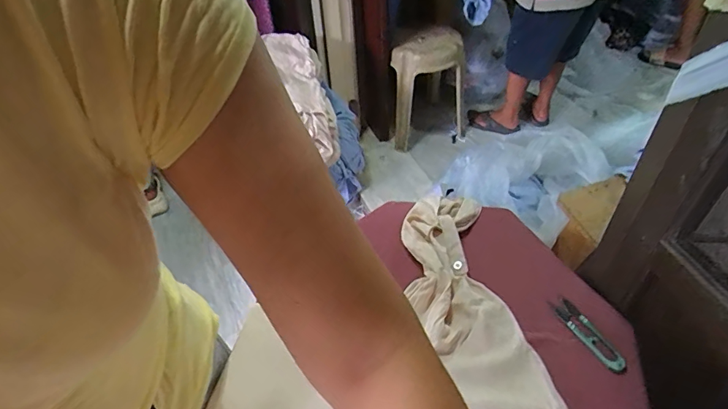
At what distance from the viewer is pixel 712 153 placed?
0.368m

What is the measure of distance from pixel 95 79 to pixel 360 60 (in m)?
1.639

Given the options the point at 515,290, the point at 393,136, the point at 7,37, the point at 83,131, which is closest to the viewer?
the point at 7,37

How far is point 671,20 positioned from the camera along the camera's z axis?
2.004 metres

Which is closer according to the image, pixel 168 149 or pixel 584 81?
pixel 168 149

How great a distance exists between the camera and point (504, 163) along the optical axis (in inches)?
52.23

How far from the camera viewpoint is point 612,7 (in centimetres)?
202.5

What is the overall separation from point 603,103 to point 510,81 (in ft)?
2.058

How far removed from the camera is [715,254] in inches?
14.67

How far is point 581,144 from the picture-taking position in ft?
4.254

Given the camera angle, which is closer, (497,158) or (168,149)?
(168,149)

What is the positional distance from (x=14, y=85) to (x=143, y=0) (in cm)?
6.1

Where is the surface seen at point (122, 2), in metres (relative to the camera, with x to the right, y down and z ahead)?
(-0.102, -0.086, 0.187)

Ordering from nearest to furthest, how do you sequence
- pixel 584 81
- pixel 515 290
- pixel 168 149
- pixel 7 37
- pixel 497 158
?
pixel 7 37 < pixel 168 149 < pixel 515 290 < pixel 497 158 < pixel 584 81

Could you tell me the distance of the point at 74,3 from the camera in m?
0.179

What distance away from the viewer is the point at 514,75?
5.665 ft

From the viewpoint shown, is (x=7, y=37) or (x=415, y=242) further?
(x=415, y=242)

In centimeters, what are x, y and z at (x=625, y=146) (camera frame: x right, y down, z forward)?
(74.8, -16.6, 126.5)

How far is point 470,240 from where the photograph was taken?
0.610 meters

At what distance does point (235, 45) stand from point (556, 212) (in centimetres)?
120.4

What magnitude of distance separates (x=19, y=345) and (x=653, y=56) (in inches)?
110.43

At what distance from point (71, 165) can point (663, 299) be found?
55.1cm

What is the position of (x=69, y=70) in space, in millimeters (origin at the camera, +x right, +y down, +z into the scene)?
(-122, -56, 184)
